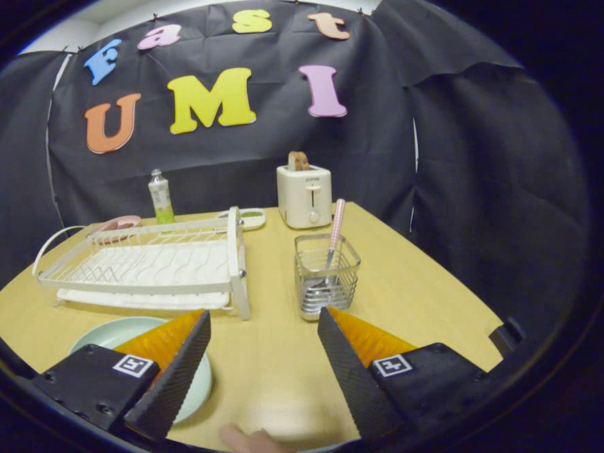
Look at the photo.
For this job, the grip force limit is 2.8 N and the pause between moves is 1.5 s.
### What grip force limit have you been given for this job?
My grip force limit for this job is 2.8 N.

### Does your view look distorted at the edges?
Yes, the wide fisheye lens curves the scene and leaves dark corners around the image.

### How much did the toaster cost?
I can't tell the toaster's price from a photo.

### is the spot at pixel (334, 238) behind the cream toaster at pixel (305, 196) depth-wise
No

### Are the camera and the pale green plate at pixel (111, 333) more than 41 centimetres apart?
No

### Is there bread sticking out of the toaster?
Yes, there is.

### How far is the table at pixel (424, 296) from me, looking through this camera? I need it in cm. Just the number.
30

